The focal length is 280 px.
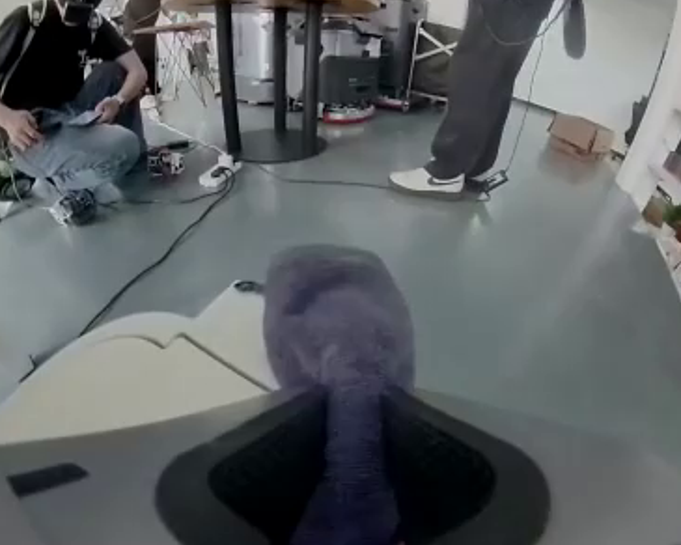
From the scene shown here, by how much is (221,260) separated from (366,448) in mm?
757

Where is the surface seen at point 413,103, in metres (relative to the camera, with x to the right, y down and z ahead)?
(0.660, -1.533, 2.246)

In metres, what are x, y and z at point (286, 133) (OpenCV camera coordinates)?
(-0.336, -0.843, 1.577)

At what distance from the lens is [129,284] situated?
66.7 cm

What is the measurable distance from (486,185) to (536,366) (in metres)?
0.880

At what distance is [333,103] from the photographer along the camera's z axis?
1734 millimetres

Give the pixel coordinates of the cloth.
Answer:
(336, 338)

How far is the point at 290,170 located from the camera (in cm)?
120.5

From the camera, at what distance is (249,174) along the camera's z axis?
1.159 metres

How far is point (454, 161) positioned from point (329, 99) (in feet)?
3.779

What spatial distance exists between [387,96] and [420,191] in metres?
1.669

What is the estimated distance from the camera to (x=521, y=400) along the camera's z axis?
51.0cm

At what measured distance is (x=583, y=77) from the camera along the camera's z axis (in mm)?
2912

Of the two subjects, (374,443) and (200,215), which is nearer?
(374,443)

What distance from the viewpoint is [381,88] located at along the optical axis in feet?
7.169

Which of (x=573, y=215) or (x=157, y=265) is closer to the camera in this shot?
(x=157, y=265)

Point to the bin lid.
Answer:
(135, 368)

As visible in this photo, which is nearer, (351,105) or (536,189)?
(536,189)

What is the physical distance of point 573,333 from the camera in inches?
24.74
